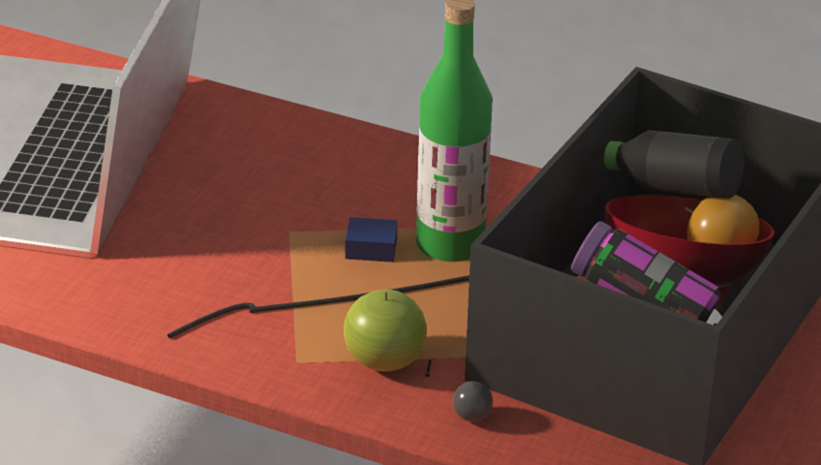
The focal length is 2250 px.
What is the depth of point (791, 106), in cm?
398.3
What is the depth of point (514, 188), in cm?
254.5
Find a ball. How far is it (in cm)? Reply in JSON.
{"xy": [472, 401], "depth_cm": 219.4}
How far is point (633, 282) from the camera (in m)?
2.133
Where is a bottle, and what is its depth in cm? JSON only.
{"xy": [454, 144], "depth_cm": 234.0}
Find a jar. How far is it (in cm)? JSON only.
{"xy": [643, 273], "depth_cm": 213.2}
